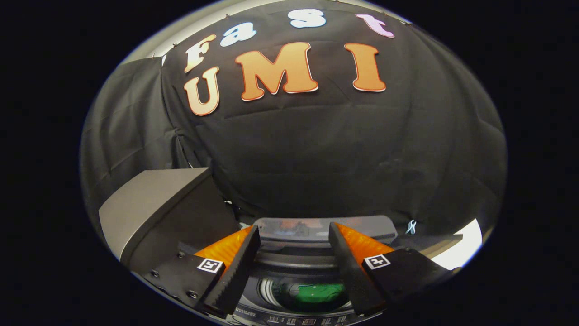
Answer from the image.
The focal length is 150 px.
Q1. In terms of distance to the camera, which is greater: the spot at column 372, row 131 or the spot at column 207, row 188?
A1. the spot at column 372, row 131

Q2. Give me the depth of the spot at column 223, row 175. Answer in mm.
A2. 1066 millimetres

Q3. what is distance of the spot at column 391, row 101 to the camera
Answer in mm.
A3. 517 millimetres

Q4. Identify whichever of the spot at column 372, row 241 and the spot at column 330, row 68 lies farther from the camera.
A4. the spot at column 330, row 68

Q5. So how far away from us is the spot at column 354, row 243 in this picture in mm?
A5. 99 millimetres

